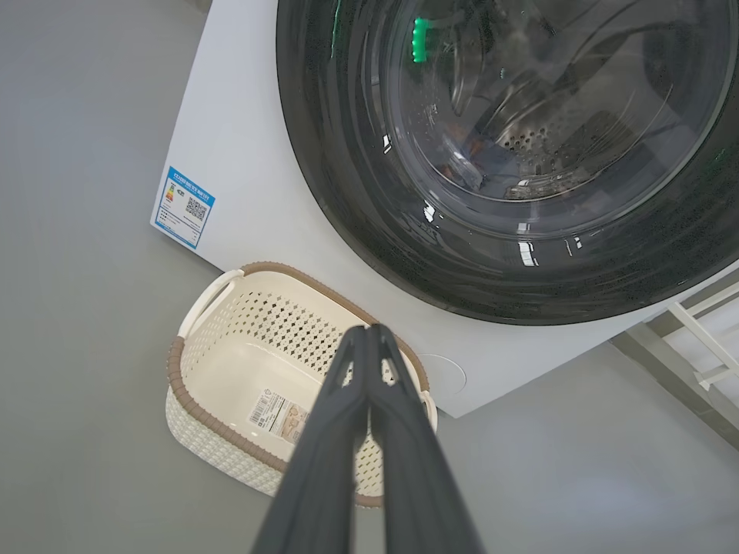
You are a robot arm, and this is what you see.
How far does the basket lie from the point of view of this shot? 20.4 inches.
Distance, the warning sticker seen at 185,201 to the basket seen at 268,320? 7.5 inches.
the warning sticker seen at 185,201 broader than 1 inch Yes.
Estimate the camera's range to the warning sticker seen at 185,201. 19.2 inches.
